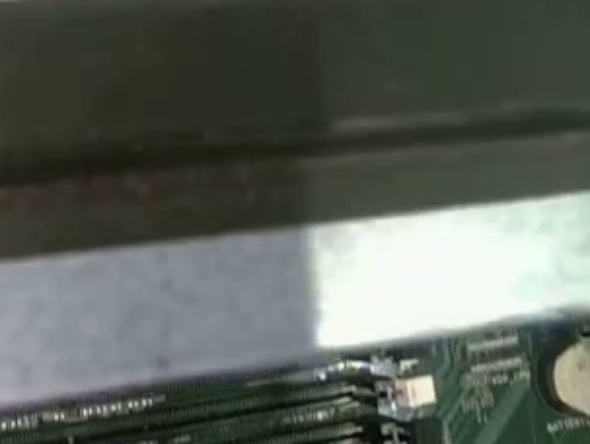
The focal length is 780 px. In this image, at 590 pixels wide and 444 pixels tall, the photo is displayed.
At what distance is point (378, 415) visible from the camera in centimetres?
19.2

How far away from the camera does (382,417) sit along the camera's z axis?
7.52 inches

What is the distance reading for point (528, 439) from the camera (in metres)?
0.210

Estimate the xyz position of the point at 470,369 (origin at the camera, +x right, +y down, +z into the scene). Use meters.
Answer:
(0.045, 0.038, 0.207)

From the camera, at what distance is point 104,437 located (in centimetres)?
17.4

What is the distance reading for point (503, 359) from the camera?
0.689 ft

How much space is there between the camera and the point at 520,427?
0.209 metres

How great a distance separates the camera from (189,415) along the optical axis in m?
0.181

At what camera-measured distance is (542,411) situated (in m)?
0.212

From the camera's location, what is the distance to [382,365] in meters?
0.185
